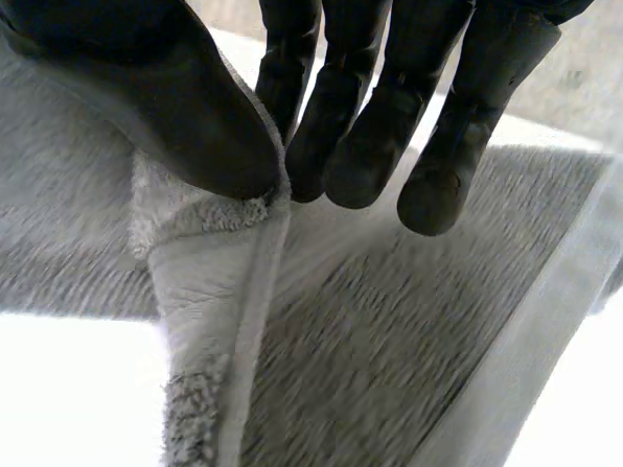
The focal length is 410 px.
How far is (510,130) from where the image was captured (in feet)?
1.892

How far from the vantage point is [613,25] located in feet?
1.752

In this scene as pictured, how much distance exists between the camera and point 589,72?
0.563 meters

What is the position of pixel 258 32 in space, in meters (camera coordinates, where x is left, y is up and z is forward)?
(0.105, 0.397, 0.808)

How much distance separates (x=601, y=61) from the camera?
551 millimetres

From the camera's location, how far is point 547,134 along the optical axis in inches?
22.86

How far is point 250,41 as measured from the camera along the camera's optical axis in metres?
0.799

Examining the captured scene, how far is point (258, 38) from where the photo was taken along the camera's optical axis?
81.5 centimetres

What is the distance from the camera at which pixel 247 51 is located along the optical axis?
0.729 meters

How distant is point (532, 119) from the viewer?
0.614 meters
